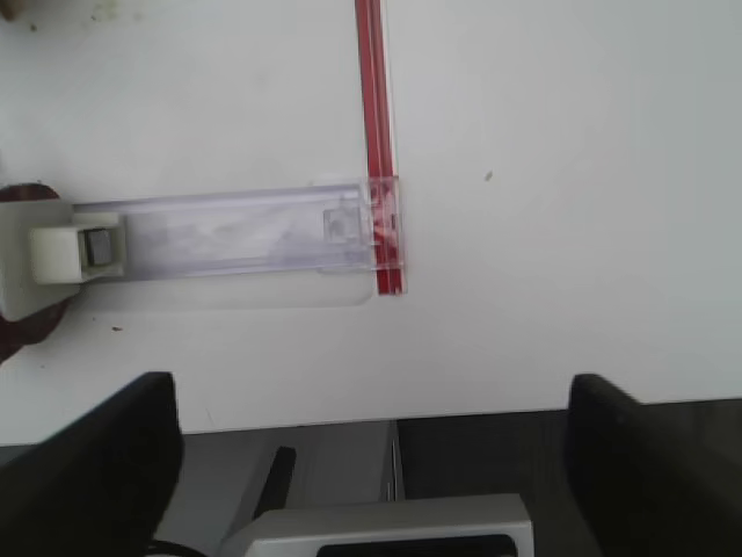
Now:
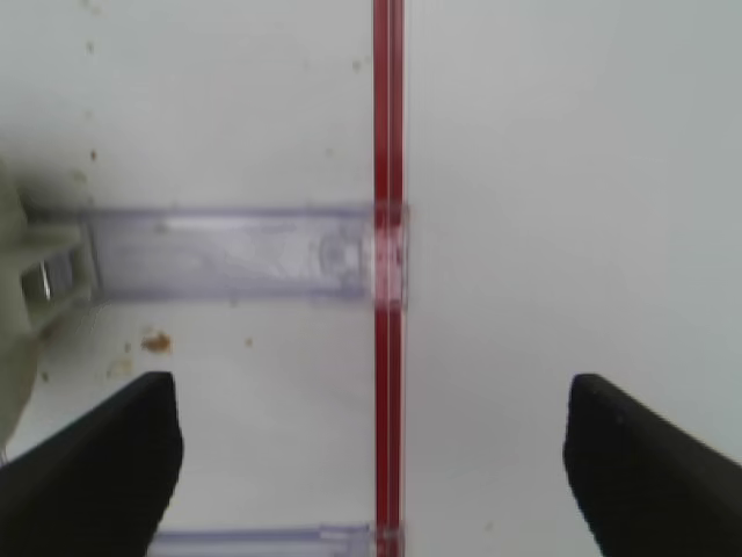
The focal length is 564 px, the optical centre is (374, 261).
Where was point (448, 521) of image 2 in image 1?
[444, 180]
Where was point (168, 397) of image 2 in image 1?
on the gripper
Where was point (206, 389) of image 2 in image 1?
[186, 30]
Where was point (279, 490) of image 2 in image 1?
[266, 150]
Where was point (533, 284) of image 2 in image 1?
out of view
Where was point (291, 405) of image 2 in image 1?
[272, 44]
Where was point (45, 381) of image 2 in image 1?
[29, 30]
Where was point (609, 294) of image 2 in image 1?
out of view
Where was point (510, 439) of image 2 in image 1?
[500, 70]
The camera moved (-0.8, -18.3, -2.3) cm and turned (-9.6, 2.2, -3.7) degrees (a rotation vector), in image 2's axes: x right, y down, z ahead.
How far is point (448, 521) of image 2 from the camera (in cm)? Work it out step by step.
Match in image 1: (444, 180)
Lens distortion: small
Without the rotation = (444, 180) rotated by (9.6, -2.2, 3.7) degrees = (433, 85)
Shift in y = 85 - 521 = -436 px
Pixels from centre = 85 - 261 = -176 px
Depth = (focal length · move down - pixels from centre · move ahead) / shift = (564 · (-18.3) - (-176) · (-2.3)) / (-436) = (-10321.2 - 404.8) / (-436) = -10726 / (-436) = 24.6 cm
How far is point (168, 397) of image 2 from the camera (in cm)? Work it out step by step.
Match in image 1: it moves with the camera, so can't triangulate
Depth by eye ≈ 11.3 cm
